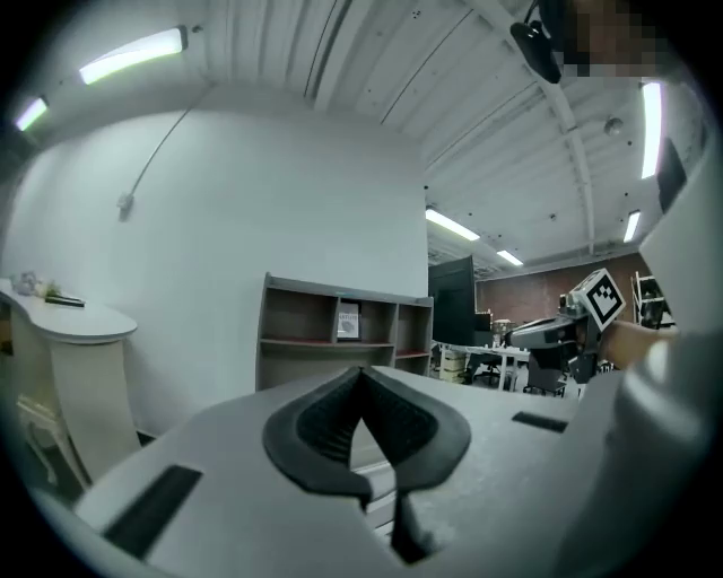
1. Guess how far the surface at [461, 274] is from the lens.
128 cm
2. Kindly provide the distance between the surface at [497, 231] and the surface at [220, 324].
422 cm
3. Out of the surface at [438, 141] and the surface at [220, 324], which is closer in?
The surface at [220, 324]
4. What distance separates the surface at [318, 329] from the camera?
80 cm
5. What is the depth value of the surface at [445, 367]?
289 cm
6. Give the depth of the surface at [224, 316] relative to the camera.
67 cm
7. Work out how far the surface at [497, 231] is from the camera's viewpoint.
280 cm
